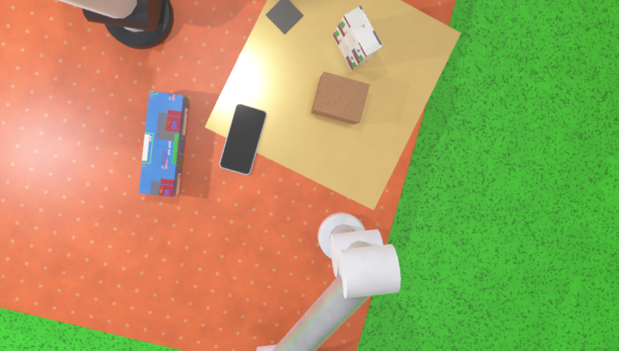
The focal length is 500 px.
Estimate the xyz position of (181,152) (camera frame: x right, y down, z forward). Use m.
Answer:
(-0.278, -0.050, 1.074)

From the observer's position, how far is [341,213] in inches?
44.20

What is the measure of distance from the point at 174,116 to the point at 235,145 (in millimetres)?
148

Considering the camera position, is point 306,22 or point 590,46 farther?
point 590,46

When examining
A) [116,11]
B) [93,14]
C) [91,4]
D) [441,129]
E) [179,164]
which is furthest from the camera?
[441,129]

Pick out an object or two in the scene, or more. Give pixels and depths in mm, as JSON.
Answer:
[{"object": "phone", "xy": [243, 139], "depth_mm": 1101}, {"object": "box", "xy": [163, 144], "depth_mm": 1023}]

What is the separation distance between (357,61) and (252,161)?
1.039 ft

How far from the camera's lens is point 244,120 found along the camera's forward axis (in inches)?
43.29

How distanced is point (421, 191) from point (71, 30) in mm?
1249

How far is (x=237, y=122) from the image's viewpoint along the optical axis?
1.099 meters

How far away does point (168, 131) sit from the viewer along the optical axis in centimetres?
102.2

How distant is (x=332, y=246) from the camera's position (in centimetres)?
94.2

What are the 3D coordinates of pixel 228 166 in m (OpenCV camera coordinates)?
(-0.181, -0.020, 1.101)

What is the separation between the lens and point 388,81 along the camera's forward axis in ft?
3.715

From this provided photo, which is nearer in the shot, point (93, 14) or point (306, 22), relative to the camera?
point (93, 14)

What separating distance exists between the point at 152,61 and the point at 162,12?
0.105 meters

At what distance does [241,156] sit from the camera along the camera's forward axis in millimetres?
1103

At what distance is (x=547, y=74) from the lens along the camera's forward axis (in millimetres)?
1842
